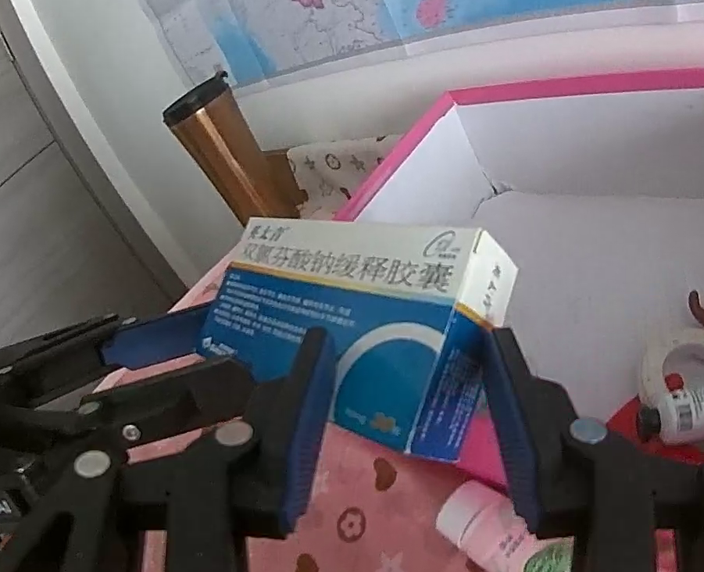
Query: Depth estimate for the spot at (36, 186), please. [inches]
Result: The depth is 46.4 in.
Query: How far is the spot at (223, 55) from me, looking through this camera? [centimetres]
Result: It's roughly 59.3 cm from the lens.
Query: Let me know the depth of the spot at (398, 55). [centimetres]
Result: The camera is 40.7 cm from the spot at (398, 55).
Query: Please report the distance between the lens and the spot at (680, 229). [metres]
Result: 0.272 m or so.
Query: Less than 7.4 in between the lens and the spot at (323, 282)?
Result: yes
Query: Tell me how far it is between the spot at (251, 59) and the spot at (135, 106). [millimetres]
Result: My estimate is 536 mm.
